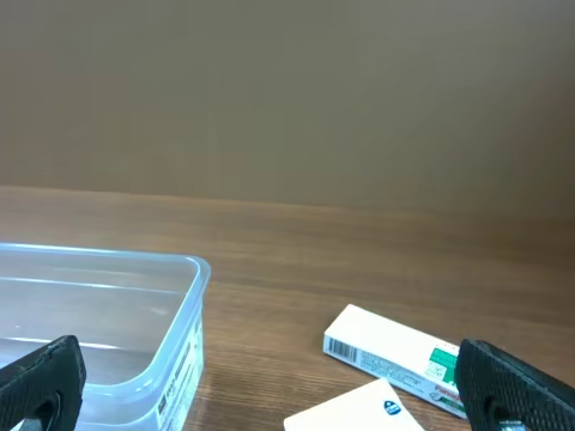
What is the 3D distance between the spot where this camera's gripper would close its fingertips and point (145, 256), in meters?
0.222

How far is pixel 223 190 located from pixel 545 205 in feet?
1.656

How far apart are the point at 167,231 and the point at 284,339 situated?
269mm

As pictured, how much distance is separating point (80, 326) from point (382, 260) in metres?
0.339

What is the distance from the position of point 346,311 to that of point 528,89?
16.28 inches

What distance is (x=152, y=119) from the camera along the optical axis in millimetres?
610

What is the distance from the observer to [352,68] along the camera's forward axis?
543 mm

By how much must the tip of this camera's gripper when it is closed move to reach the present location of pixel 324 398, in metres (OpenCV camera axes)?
(0.030, 0.109, 0.209)

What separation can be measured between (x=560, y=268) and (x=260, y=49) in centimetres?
48.2

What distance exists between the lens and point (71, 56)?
58.2 centimetres

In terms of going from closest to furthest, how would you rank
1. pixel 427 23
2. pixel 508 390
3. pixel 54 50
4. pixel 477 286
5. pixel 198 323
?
1. pixel 508 390
2. pixel 198 323
3. pixel 477 286
4. pixel 427 23
5. pixel 54 50

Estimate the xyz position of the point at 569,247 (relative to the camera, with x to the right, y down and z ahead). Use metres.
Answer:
(0.378, 0.042, 0.523)

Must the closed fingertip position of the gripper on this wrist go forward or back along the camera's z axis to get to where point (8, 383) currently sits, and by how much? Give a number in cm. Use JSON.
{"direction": "back", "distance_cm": 2.8}

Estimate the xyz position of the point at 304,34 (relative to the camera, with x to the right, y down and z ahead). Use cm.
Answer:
(2.4, -24.9, 53.0)

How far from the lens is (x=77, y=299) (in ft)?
1.044

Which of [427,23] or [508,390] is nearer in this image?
[508,390]

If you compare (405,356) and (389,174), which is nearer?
(405,356)

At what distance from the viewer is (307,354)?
0.344 metres

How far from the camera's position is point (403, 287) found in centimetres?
43.6

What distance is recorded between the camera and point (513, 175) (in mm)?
581

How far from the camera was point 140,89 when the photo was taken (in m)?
0.591

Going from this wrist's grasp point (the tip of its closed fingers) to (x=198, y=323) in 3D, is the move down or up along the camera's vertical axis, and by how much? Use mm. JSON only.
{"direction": "down", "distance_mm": 42}

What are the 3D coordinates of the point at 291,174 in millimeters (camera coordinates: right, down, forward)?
(6, -66, 622)

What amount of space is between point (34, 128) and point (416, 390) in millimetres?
690

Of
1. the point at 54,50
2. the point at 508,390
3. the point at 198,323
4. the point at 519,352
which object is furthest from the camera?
the point at 54,50

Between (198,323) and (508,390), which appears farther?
(198,323)

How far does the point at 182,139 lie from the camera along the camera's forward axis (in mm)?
619
